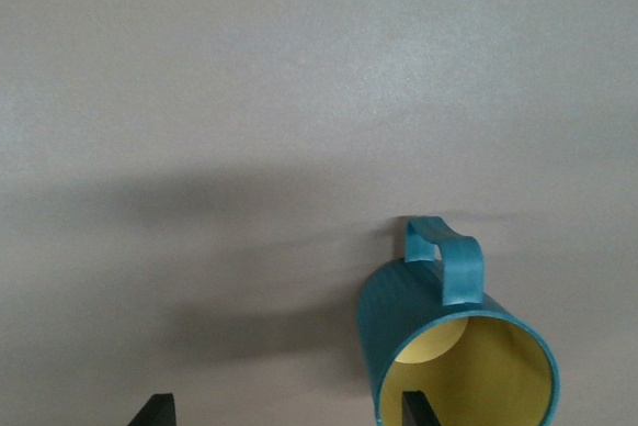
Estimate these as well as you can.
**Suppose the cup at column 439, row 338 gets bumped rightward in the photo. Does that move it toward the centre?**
No.

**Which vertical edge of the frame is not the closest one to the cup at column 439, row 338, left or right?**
Left.

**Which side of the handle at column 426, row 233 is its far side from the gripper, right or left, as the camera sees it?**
Right.

